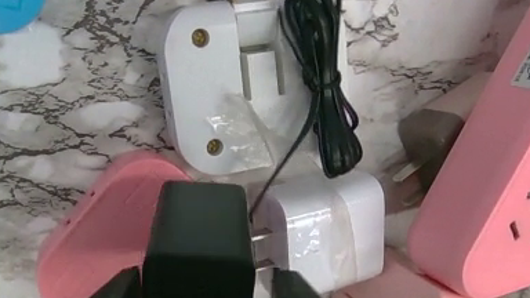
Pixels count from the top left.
Operator: Of the right or left border of the picture, which does the pink power strip near (102, 237) sit away from?
Robot: Right.
Operator: If a cloth were dragged sideways across the view toward the left, which would be the final one it met, the pink power strip near (102, 237) or the black adapter near (198, 272)?
Robot: The pink power strip.
